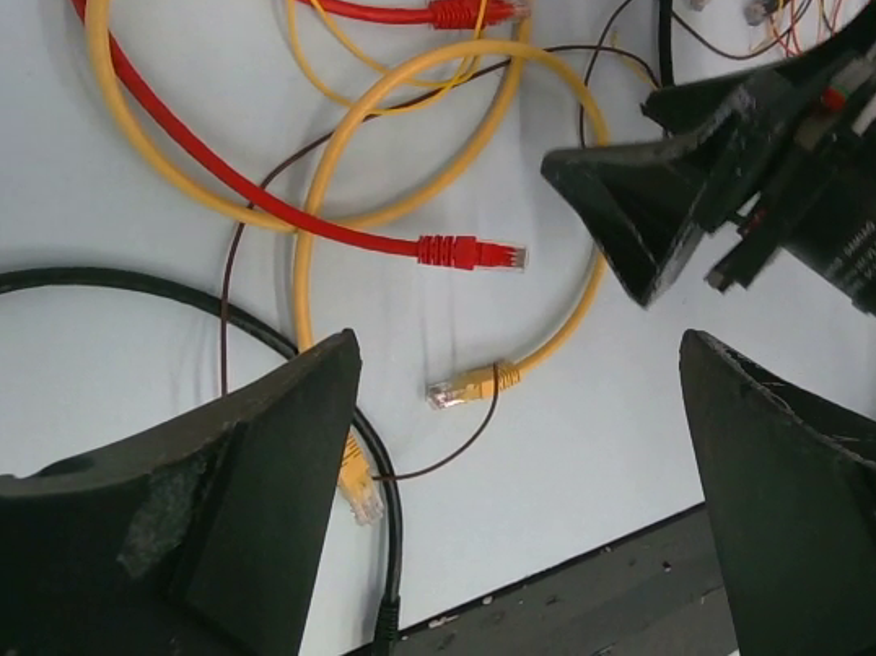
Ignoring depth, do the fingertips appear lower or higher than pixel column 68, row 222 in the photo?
lower
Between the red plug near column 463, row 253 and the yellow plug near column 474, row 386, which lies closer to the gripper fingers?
red plug
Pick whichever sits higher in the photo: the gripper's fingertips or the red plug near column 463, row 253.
the red plug near column 463, row 253
